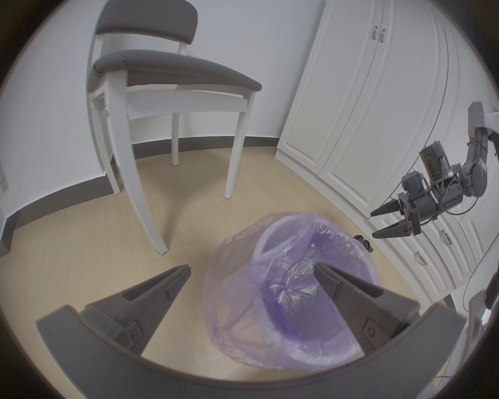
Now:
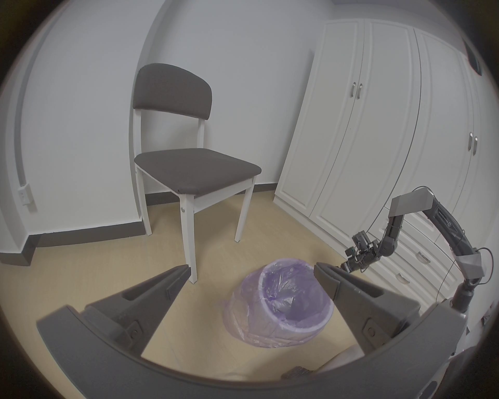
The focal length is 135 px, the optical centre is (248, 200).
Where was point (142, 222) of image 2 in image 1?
[106, 177]
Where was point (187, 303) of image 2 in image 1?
hidden
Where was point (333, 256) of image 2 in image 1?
[348, 225]
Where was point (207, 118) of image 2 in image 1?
[189, 41]
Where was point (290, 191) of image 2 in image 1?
[296, 143]
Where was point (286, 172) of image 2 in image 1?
[292, 121]
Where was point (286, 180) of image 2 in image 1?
[291, 131]
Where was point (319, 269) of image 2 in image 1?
on the gripper
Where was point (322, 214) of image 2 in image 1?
[335, 172]
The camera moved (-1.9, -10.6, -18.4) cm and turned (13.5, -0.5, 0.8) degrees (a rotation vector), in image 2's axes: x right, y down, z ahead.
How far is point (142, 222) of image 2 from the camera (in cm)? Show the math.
Same point in image 1: (106, 177)
Lens distortion: too large to triangulate
Estimated depth ~ 56.4 cm
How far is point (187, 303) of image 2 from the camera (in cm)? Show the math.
Same point in image 1: hidden, so can't triangulate
Estimated depth ~ 39.9 cm
